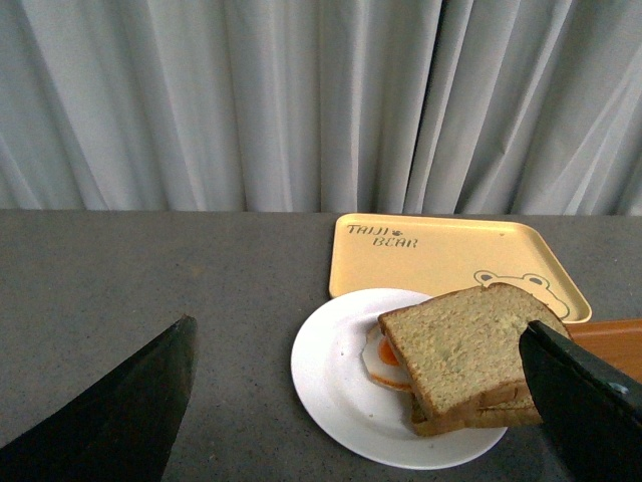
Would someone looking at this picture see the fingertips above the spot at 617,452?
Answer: Yes.
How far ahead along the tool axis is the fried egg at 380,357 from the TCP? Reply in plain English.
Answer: Close to 0.202m.
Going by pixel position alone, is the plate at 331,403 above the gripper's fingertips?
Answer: No.
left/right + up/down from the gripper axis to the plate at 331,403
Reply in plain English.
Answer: Go 0.001m right and 0.225m down.
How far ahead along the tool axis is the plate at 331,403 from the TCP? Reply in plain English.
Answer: Close to 0.158m.
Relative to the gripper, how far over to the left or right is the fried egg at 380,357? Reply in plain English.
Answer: Best guess: 0.049m right.
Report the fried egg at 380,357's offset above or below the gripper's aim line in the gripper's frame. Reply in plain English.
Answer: It's 0.215m down in the gripper's frame.
